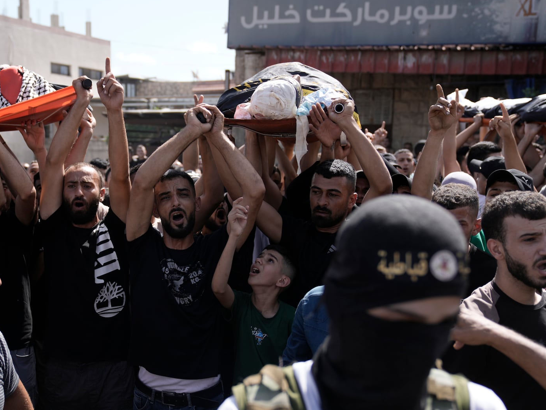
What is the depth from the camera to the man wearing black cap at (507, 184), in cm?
366.8
